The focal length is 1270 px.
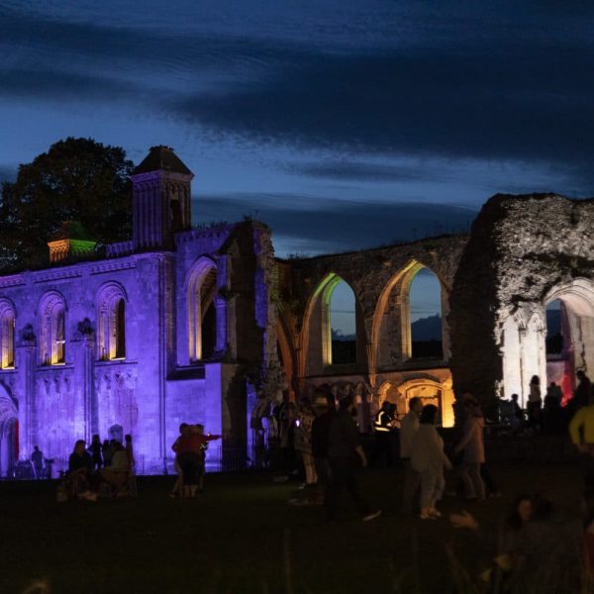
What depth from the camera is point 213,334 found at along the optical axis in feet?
155

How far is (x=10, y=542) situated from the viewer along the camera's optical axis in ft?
52.3

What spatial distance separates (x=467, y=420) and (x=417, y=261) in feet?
86.2

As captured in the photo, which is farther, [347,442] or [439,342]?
[439,342]

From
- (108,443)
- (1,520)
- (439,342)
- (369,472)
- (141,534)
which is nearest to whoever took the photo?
(141,534)

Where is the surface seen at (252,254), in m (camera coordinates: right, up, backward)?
(-1.44, 1.37, -41.56)

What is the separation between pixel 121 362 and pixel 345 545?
97.5 feet

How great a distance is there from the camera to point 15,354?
4688 cm

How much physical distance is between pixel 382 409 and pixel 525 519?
1942 centimetres

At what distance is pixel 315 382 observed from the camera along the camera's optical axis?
46.6m

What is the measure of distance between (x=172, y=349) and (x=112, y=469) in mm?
18012

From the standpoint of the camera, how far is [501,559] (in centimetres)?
953

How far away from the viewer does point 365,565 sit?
1238 centimetres

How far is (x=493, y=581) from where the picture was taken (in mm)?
9719

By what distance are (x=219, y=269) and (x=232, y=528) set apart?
978 inches

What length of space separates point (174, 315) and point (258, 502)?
22247 mm

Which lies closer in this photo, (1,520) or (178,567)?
(178,567)

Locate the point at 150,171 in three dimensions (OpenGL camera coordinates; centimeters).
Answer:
(-494, 424, -4312)

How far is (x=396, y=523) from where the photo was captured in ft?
52.7

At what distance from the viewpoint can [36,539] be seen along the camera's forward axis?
1622 centimetres

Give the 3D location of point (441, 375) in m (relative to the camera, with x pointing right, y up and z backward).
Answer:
(4.90, -2.68, -43.31)

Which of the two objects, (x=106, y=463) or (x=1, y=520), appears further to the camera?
(x=106, y=463)

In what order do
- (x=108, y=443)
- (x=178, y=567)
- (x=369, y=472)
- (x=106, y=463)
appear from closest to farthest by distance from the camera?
(x=178, y=567) < (x=369, y=472) < (x=106, y=463) < (x=108, y=443)
